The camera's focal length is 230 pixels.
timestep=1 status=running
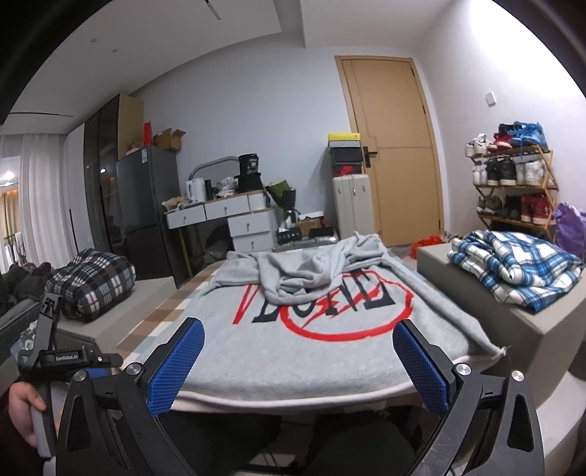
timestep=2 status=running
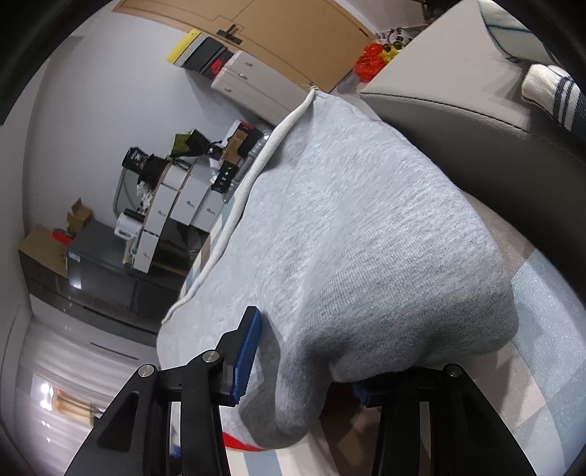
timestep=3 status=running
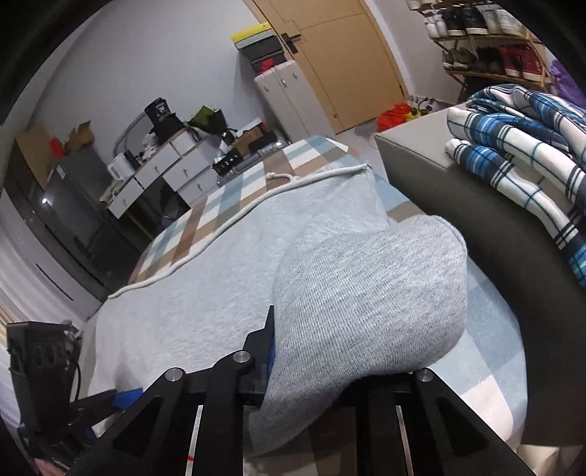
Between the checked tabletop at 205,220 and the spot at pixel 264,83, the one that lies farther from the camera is the spot at pixel 264,83.
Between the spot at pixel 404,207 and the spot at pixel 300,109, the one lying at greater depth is the spot at pixel 300,109.
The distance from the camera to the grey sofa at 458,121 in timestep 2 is 0.08 meters.
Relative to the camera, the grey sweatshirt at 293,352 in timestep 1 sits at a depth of 0.28 meters.
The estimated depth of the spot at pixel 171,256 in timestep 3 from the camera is 0.42 meters.
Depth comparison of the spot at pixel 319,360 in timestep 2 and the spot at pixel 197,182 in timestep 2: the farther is the spot at pixel 197,182 in timestep 2.
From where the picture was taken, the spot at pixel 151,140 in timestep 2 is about 1.21 meters away.
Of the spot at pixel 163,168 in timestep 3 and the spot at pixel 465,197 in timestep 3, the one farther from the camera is the spot at pixel 163,168 in timestep 3.
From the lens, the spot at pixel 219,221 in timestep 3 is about 0.39 meters away.
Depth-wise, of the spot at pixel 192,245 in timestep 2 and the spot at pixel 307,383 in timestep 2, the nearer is the spot at pixel 307,383 in timestep 2.
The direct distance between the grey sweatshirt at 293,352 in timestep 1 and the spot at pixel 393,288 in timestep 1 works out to 0.23 meters.
